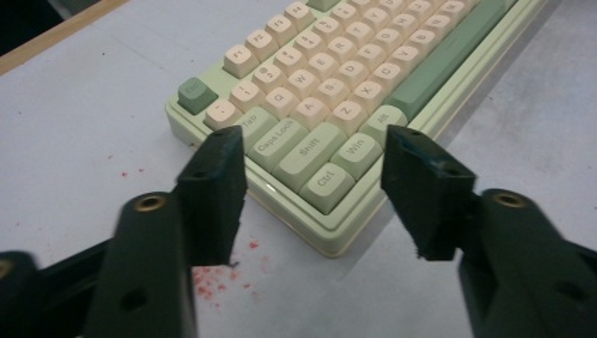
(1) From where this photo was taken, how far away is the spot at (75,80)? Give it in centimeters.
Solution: About 28.2 cm.
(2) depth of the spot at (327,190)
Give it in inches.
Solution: The camera is 5.6 in from the spot at (327,190).
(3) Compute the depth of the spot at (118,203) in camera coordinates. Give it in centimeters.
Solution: Roughly 19.3 cm.
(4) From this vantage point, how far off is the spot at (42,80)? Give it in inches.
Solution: The depth is 11.4 in.
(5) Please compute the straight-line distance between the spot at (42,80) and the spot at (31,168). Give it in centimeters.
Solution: My estimate is 11.7 cm.
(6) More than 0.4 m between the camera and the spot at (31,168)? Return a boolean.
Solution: False
